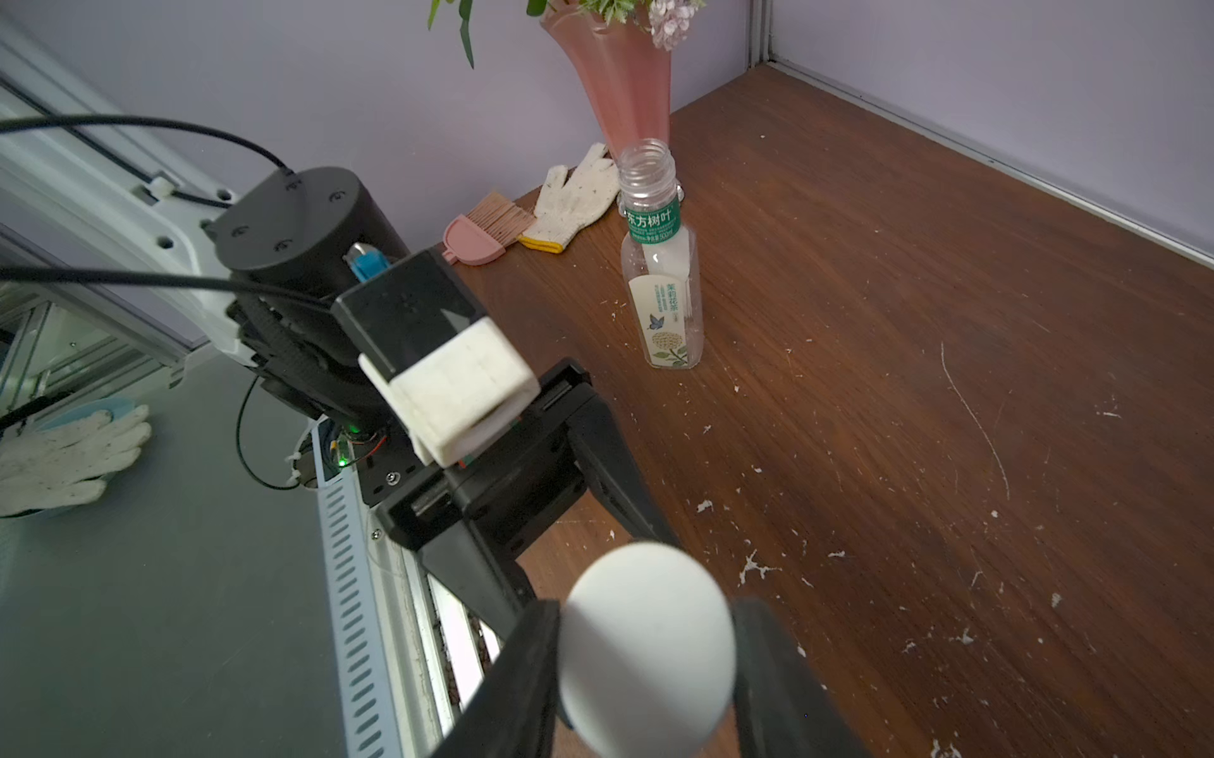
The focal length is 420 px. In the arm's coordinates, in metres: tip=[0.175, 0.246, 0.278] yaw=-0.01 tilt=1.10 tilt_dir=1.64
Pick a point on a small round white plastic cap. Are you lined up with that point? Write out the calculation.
Small round white plastic cap: pixel (647, 656)
Going straight down, the gripper lands at: (630, 623)
Error right in the image ≈ 0.005 m
Error up in the image ≈ -0.007 m
Image right, in the arm's axes = (cos(yaw), sin(yaw)) = (cos(-0.01), sin(-0.01)) = (1.000, -0.010)
Image up, in the arm's axes = (-sin(yaw), cos(yaw)) = (0.010, 1.000)
Move = error right × image right + error up × image up = 0.005 × (1.000, -0.010) + (-0.007) × (0.010, 1.000) = (0.005, -0.007) m
Goal = tip + move = (0.175, 0.246) + (0.005, -0.007) = (0.180, 0.239) m
Length of the move = √(0.005² + (-0.007)²) = 0.009 m
Lined up (within 0.02 m)? 0.009 < 0.02, so yes
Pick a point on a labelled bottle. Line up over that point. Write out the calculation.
Labelled bottle: pixel (659, 261)
Going straight down, the gripper lands at: (630, 623)
Error right in the image ≈ 0.005 m
Error up in the image ≈ 0.251 m
Image right, in the arm's axes = (cos(yaw), sin(yaw)) = (cos(-0.01), sin(-0.01)) = (1.000, -0.010)
Image up, in the arm's axes = (-sin(yaw), cos(yaw)) = (0.010, 1.000)
Move = error right × image right + error up × image up = 0.005 × (1.000, -0.010) + 0.251 × (0.010, 1.000) = (0.008, 0.251) m
Goal = tip + move = (0.175, 0.246) + (0.008, 0.251) = (0.183, 0.497) m
Length of the move = √(0.008² + 0.251²) = 0.251 m
Lined up before the move (within 0.02 m)? 0.251 ≥ 0.02, so no
